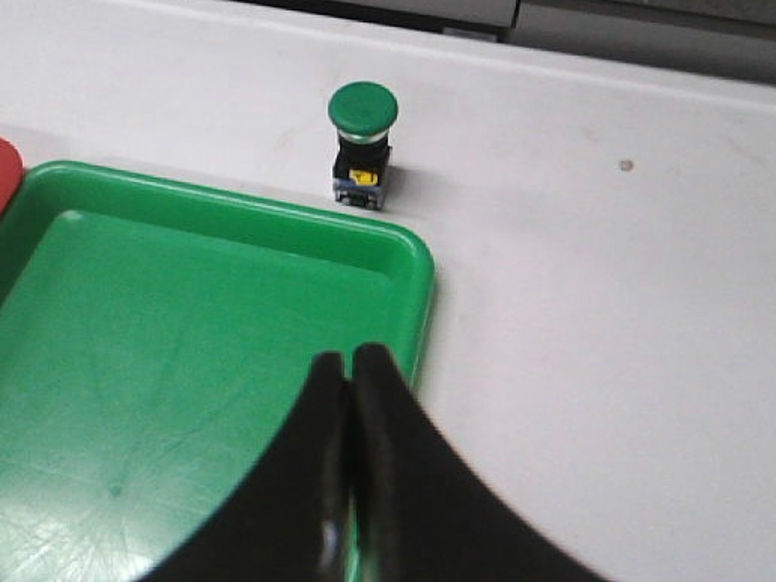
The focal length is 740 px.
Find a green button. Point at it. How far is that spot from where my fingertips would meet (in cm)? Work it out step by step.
Where the fingertips would meet: pixel (363, 406), depth ≈ 11.7 cm
Green button: pixel (364, 109), depth ≈ 40.0 cm
Forward = object depth − fingertip depth = 40.0 − 11.7 = 28.3 cm
Right of the fingertips ≈ 0.8 cm
Down from the fingertips ≈ -8.3 cm
Straight-line distance = √(forward² + right² + down²) = √(28.3² + 0.8² + (-8.3)²) = 29.5 cm
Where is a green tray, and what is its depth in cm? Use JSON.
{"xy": [127, 340], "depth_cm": 40.6}
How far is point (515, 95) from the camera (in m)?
0.508
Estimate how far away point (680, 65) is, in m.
0.522
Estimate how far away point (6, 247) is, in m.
0.421
